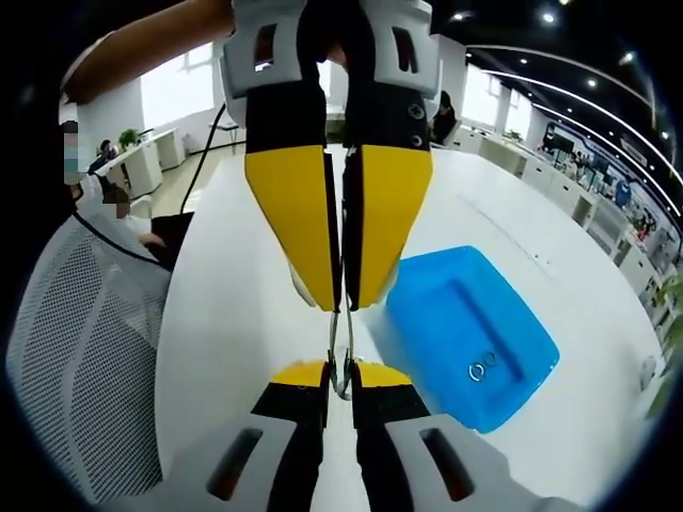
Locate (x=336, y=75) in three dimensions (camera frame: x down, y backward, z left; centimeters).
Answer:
(-314.2, -286.6, 12.2)

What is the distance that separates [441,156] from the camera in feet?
2.49

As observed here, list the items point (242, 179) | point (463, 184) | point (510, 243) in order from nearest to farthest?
point (510, 243)
point (242, 179)
point (463, 184)

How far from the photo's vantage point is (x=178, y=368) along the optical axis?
6.16 inches

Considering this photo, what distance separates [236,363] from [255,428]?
14.7 cm

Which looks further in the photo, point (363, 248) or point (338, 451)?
point (338, 451)

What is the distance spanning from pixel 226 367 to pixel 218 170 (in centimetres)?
57.7

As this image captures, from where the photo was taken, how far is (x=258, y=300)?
23.0 centimetres

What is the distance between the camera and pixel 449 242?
1.077 ft

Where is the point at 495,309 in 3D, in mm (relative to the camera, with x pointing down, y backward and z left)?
(54, -204, -167)

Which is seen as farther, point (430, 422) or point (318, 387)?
point (318, 387)

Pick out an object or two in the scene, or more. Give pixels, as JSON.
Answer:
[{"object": "tweezers", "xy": [338, 341]}]

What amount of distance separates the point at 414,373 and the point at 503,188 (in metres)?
0.70

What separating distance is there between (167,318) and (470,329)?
0.34 m

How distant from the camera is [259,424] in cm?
5.4

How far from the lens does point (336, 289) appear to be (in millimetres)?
69

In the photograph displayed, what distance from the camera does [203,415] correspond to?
13.0 centimetres

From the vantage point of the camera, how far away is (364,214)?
0.201ft
